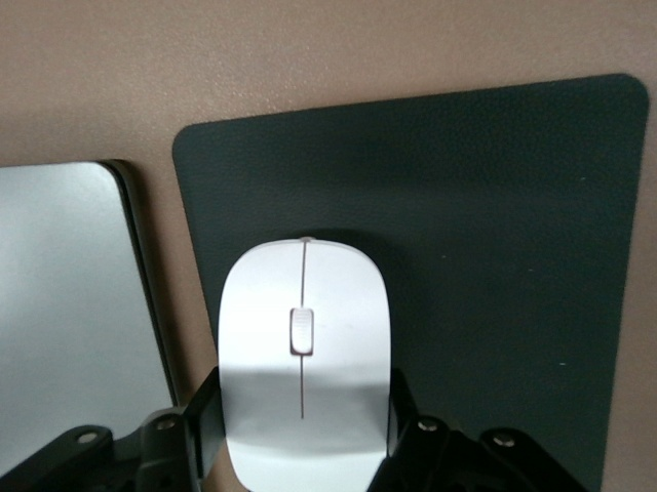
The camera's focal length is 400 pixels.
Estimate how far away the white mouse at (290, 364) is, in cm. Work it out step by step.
Physical span ≈ 5.7 cm
Edge pixels: (219, 364), (389, 364)
Apparent span = 389 - 219 = 170 px
Depth = focal length * physical span / apparent span = 400 * 5.7 / 170 = 13.4 cm
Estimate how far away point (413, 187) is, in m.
0.145
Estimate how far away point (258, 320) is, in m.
0.130
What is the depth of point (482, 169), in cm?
14.1
